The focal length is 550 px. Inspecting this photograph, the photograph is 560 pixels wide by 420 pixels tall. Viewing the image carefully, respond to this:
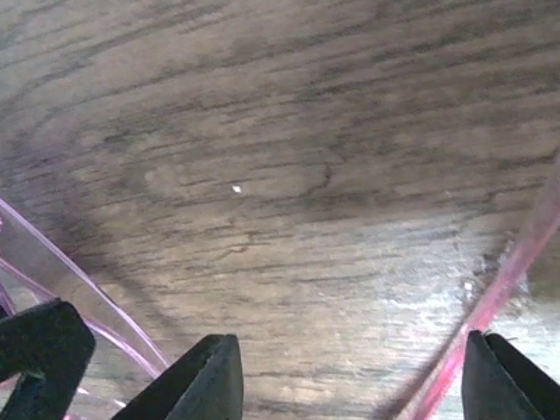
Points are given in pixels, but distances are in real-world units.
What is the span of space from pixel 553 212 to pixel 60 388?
10.9 cm

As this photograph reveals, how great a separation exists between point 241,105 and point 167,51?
2.1cm

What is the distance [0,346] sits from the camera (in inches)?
4.55

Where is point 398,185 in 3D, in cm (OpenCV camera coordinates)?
(2.4, -0.5, 10.8)

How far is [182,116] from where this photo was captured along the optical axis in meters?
0.123

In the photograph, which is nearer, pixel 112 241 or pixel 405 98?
pixel 405 98

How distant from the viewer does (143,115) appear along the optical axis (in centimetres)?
12.8

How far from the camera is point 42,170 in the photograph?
0.147 metres

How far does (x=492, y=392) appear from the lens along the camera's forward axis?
0.271ft

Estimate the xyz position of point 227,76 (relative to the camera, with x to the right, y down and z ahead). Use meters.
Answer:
(-0.011, -0.028, 0.115)

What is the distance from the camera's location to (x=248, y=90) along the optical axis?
114 millimetres

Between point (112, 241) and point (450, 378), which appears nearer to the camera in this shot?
point (450, 378)

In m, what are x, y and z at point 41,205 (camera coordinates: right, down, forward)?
(-0.063, -0.002, 0.152)

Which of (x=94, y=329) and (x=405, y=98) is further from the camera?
(x=94, y=329)

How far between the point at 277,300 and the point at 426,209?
0.043m

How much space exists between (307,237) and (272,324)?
2.6 cm

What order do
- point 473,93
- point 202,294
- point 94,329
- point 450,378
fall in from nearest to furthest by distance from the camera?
point 473,93, point 450,378, point 202,294, point 94,329

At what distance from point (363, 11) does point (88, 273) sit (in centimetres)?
10.2

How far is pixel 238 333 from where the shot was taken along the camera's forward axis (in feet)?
0.458

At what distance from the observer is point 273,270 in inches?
5.04

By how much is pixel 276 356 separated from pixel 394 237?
0.151 ft

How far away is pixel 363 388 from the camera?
130mm

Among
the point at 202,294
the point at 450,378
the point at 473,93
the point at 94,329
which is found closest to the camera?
the point at 473,93
